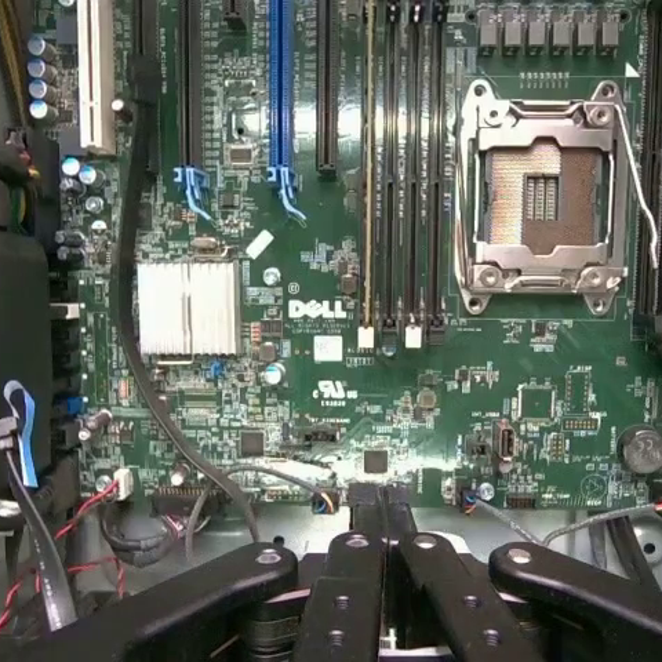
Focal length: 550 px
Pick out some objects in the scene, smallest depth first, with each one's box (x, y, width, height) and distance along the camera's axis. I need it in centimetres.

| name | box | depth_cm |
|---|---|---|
| black cable | [6, 451, 71, 181] | 16.1 |
| black cable | [112, 57, 147, 485] | 22.2 |
| blue plastic clip | [268, 166, 38, 56] | 23.2 |
| blue plastic clip | [174, 167, 38, 55] | 23.5 |
| silver heatsink | [138, 262, 102, 94] | 24.5 |
| gray cable | [185, 465, 138, 99] | 25.0 |
| black cable | [99, 503, 79, 50] | 26.2 |
| black cable | [607, 517, 54, 73] | 26.6 |

